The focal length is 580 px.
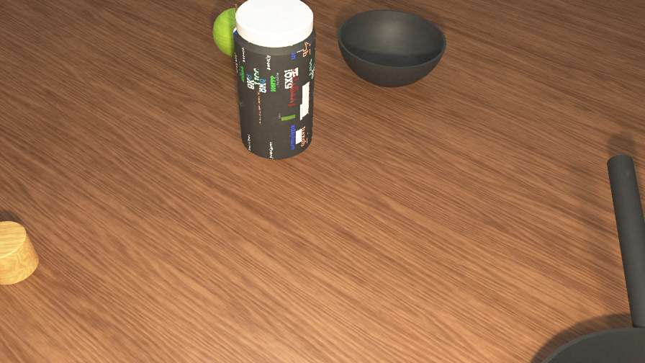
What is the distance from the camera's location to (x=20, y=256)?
1.596ft

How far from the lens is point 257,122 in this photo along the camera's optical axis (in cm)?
58.2

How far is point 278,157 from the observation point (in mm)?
610

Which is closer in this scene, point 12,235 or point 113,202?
point 12,235

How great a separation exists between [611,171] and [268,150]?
12.91 inches

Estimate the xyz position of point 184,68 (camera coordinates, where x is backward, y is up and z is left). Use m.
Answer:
(-0.730, 0.141, 0.172)

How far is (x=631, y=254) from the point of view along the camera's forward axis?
0.480 metres

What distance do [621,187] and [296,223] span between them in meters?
0.294

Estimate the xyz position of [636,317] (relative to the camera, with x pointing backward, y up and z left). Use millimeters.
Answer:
(-454, -106, -244)

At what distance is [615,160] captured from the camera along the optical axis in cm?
53.4

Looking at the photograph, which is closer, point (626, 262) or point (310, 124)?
point (626, 262)

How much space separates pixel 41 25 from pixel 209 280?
49.3cm

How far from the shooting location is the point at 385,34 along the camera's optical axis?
76.2 centimetres

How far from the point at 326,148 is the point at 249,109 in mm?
104

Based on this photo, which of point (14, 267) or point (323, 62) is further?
point (323, 62)

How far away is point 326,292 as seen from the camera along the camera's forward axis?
506 millimetres

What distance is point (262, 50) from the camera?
1.714ft

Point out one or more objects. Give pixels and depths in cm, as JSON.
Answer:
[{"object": "jar", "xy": [275, 76], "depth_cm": 53.8}, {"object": "bowl", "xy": [390, 47], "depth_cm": 76.3}]
